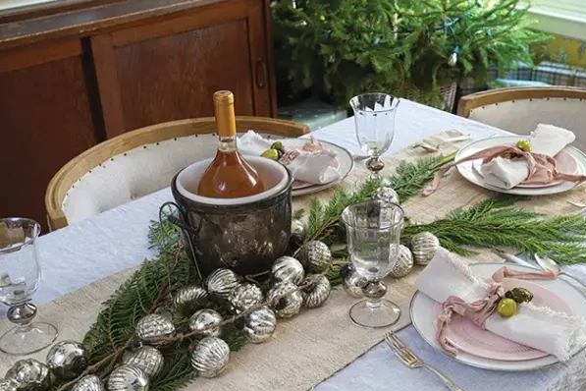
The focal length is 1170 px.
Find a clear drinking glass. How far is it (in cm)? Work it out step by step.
Position in the image: (374, 257)
Edges: (373, 200), (375, 327)
Apparent size = sqrt((375 - 373)**2 + (327 - 200)**2) = 127 px
True size ~ 18.4 cm
Depth = focal length * true size / apparent size = 1170 * 18.4 / 127 = 169.5 cm
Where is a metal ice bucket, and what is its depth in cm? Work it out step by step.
Position in the image: (236, 220)
Edges: (170, 218), (291, 220)
Apparent size = sqrt((291 - 170)**2 + (220 - 218)**2) = 121 px
True size ~ 17.7 cm
Depth = focal length * true size / apparent size = 1170 * 17.7 / 121 = 171.1 cm
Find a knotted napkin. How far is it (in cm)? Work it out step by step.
Position in the image: (484, 302)
Edges: (417, 276), (582, 343)
Apparent size = sqrt((582 - 417)**2 + (343 - 276)**2) = 178 px
True size ~ 25.4 cm
Depth = focal length * true size / apparent size = 1170 * 25.4 / 178 = 167.0 cm
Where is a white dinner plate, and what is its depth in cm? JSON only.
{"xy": [484, 272], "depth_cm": 180.2}
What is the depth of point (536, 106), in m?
2.617
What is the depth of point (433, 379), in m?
1.614
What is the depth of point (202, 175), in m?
1.746
